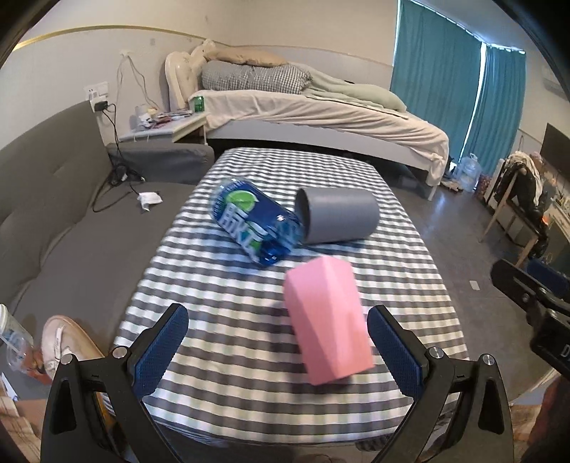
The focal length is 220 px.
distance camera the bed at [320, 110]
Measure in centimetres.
123.2 cm
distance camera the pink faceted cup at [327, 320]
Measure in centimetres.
14.8 cm
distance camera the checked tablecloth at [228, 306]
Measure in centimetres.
20.9 cm
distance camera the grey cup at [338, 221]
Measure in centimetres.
25.0 cm
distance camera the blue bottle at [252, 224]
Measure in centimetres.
21.6 cm
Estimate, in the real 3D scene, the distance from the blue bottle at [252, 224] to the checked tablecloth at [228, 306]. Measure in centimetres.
8.6 cm
